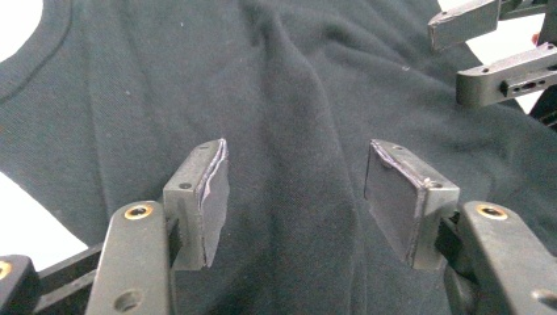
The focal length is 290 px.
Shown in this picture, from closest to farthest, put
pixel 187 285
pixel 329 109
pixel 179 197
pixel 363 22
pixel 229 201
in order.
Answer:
pixel 179 197
pixel 187 285
pixel 229 201
pixel 329 109
pixel 363 22

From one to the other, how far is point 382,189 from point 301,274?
4.4cm

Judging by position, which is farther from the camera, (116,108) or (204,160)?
(116,108)

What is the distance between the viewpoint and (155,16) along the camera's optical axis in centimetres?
17.0

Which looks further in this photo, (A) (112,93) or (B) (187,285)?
(A) (112,93)

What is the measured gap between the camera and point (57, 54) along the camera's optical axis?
0.14 metres

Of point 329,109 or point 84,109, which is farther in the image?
point 329,109

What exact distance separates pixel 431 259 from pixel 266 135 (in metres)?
0.09

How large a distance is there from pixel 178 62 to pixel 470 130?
19.0cm

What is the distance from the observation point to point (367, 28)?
0.22 meters

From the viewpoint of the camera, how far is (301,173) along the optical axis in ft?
0.44

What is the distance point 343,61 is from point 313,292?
147 millimetres

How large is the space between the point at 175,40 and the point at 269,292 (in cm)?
14.3

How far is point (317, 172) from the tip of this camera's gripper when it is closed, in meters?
0.02

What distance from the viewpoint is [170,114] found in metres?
0.13

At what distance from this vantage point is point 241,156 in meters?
0.13

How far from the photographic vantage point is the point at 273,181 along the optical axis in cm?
12.8

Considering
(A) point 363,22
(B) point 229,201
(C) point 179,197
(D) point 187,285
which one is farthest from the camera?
(A) point 363,22

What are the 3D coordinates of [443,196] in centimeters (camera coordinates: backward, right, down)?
(-7.2, 4.3, 1.0)

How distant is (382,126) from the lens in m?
0.18

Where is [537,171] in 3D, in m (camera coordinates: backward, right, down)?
(-0.183, 0.169, 0.009)

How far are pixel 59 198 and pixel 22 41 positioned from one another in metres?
0.09

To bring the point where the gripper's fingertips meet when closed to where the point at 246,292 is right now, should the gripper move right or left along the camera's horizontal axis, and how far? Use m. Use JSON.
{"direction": "left", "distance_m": 0.022}

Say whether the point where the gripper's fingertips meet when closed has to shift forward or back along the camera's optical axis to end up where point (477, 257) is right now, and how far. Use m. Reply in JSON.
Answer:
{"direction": "back", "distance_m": 0.055}

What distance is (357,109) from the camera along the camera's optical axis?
6.96 inches

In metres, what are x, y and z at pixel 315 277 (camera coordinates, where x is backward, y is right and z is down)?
(-0.107, 0.015, 0.046)

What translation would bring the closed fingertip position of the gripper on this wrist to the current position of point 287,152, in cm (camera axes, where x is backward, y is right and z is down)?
(-2.5, -0.6, -0.9)
